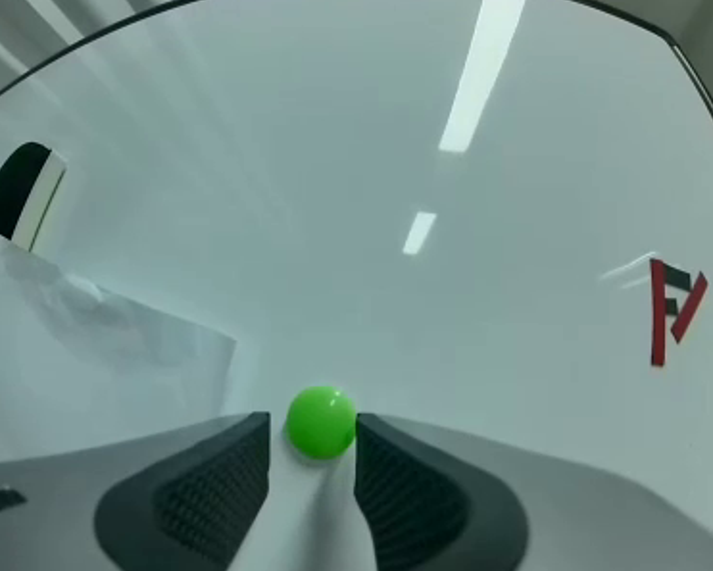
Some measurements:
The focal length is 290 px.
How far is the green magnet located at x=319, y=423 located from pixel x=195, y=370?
6.7 cm
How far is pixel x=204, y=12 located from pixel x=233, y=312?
33.0 cm
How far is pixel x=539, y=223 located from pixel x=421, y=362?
9.3 cm
